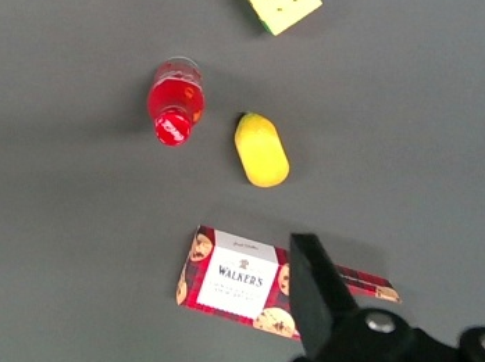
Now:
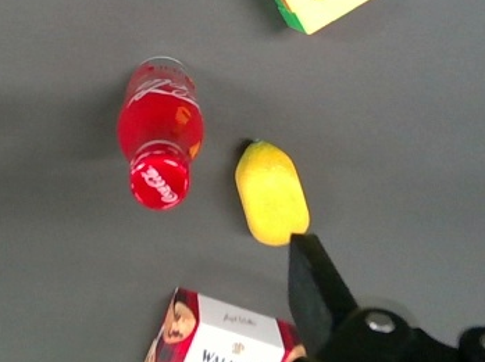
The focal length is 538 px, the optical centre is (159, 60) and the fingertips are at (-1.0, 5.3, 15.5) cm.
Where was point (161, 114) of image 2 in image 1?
[174, 92]
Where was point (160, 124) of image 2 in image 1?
[173, 97]
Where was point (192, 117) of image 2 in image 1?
[195, 93]
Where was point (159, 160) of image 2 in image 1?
[172, 116]
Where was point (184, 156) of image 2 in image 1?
[188, 115]
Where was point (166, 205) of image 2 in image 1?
[178, 143]
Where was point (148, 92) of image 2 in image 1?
[165, 79]
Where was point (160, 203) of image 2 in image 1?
[174, 141]
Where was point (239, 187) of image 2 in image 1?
[237, 146]
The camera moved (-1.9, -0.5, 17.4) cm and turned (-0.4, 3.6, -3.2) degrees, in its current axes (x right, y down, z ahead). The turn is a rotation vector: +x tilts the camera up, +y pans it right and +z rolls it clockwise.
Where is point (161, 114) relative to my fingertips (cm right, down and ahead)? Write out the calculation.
Same point in image 1: (174, 92)
Lens distortion: small
With the camera's turn undone = (174, 92) rotated by (0.4, -3.6, 3.2) degrees = (138, 88)
Parallax in y = 88 - 114 = -26 px
Pixels from centre = 88 - 60 = 28 px
Depth = (focal length * move down - pixels from centre * move ahead) / parallax = (538 * (-0.5) - 28 * 17.4) / (-26) = (-269 - 487.2) / (-26) = -756.2 / (-26) = 29.1 cm
Right of the camera = (x - centre x) * depth / focal length = (161 - 159) * 29.1 / 538 = 0.1 cm
Down from the camera = (y - centre y) * depth / focal length = (114 - 60) * 29.1 / 538 = 2.9 cm
Offset = (right, down, depth) - fingertips = (0.1, 2.9, 29.1) - (-1.0, 5.3, 15.5) = (1.1, -2.4, 13.6) cm
Would the fingertips close on that exact spot? no
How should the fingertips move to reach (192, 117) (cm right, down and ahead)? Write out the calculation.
Same point in image 1: (195, 93)
Lens distortion: small
With the camera's turn undone = (195, 93) rotated by (0.4, -3.6, 3.2) degrees = (159, 90)
Parallax in x = 159 - 192 = -33 px
Pixels from centre = 159 - 159 = 0 px
Depth = (focal length * move right - pixels from centre * move ahead) / parallax = (538 * (-1.9) - 0 * 17.4) / (-33) = (-1022.2 - 0) / (-33) = -1022.2 / (-33) = 31.0 cm
Right of the camera = (x - centre x) * depth / focal length = (192 - 159) * 31.0 / 538 = 1.9 cm
Down from the camera = (y - centre y) * depth / focal length = (117 - 60) * 31.0 / 538 = 3.3 cm
Offset = (right, down, depth) - fingertips = (1.9, 3.3, 31.0) - (-1.0, 5.3, 15.5) = (2.9, -2.0, 15.5) cm
Would the fingertips close on that exact spot? no
